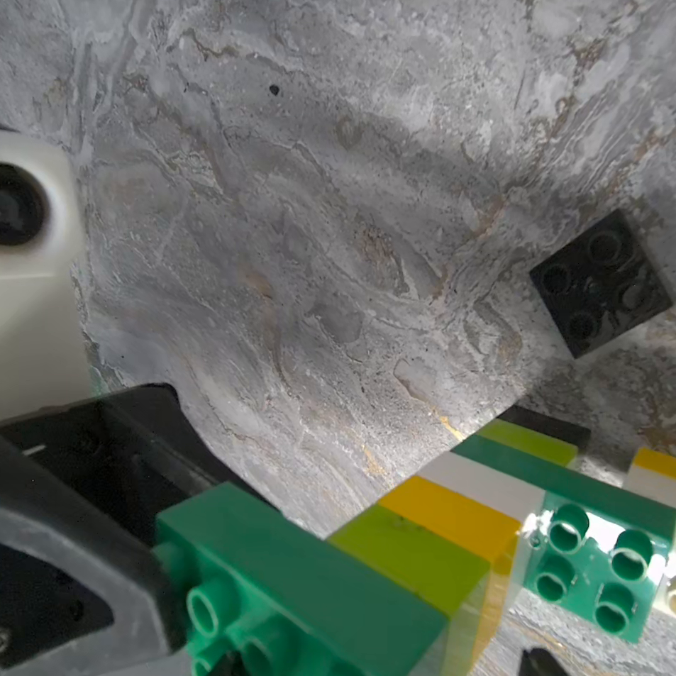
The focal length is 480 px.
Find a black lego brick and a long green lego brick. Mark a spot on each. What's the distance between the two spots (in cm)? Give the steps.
Black lego brick: at (597, 281), depth ≈ 14.8 cm
Long green lego brick: at (602, 538), depth ≈ 12.9 cm
Difference across the image ≈ 7.0 cm
Depth difference = 14.8 - 12.9 = 1.9 cm
Total distance = √(difference across the image² + depth difference²) = √(7.0² + 1.9²) = 7.3 cm
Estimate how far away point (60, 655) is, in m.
0.115
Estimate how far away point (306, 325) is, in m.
0.244
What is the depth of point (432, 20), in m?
0.177
